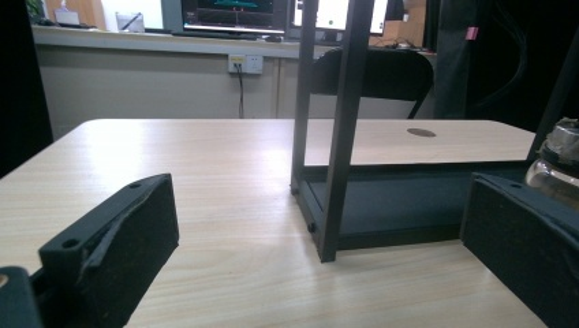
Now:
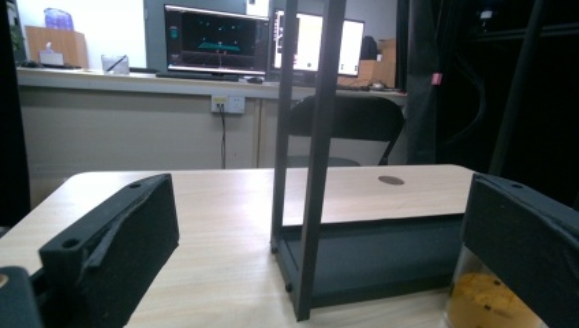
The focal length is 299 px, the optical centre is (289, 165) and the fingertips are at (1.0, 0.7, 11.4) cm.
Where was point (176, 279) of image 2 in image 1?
[187, 217]
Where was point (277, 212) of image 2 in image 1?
[299, 155]
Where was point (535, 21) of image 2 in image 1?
out of view
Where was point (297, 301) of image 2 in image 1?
[321, 241]
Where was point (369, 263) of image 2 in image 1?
[402, 206]
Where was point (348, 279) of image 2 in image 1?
[379, 221]
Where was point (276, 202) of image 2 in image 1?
[297, 147]
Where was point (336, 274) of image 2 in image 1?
[366, 215]
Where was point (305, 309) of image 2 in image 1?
[330, 250]
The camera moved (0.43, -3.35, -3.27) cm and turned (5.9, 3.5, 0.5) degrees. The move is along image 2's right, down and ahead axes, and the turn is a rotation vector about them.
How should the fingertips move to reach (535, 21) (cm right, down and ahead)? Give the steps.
Match in image 1: out of view, so can't triangulate
Estimated depth ≈ 24.1 cm
Right of the camera ≈ 20.1 cm
Down from the camera ≈ -11.7 cm
Offset = (right, down, depth) − fingertips = (20.1, -11.7, 24.1) − (1.0, 0.7, 11.4) = (19.1, -12.4, 12.7) cm
Between the fingers? no
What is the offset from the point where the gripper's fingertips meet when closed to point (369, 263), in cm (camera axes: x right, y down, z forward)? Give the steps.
Match in image 1: (402, 206)
Lens distortion: small
Without the rotation = (402, 206) rotated by (-5.9, -3.5, -0.5) degrees = (384, 236)
Disparity in y = 236 − 263 = -27 px
Pixels from centre = 236 − 165 = 71 px
Depth = (focal length × move down − pixels from centre × move ahead) ÷ disparity = (299 × (-3.35) − 71 × (-3.27)) ÷ (-27) = (-1001.65 − (-232.17)) ÷ (-27) = -769.48 ÷ (-27) = 28.5 cm
Right of the camera = (x − centre x) × depth ÷ focal length = (369 − 289) × 28.5 ÷ 299 = 7.6 cm
Down from the camera = (y − centre y) × depth ÷ focal length = (263 − 165) × 28.5 ÷ 299 = 9.3 cm
Offset = (right, down, depth) − fingertips = (7.6, 9.3, 28.5) − (1.0, 0.7, 11.4) = (6.6, 8.6, 17.1) cm
Between the fingers? no
